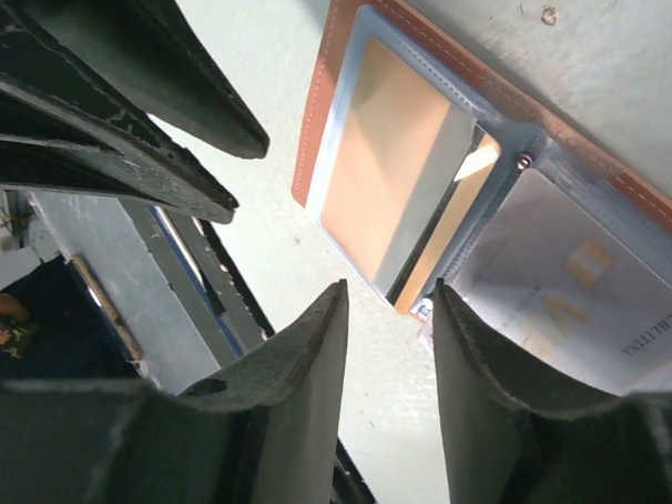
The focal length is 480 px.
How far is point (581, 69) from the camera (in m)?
0.114
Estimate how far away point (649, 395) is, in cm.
3.3
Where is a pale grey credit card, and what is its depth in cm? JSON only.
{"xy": [551, 281], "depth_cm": 12.8}
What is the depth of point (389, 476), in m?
0.295
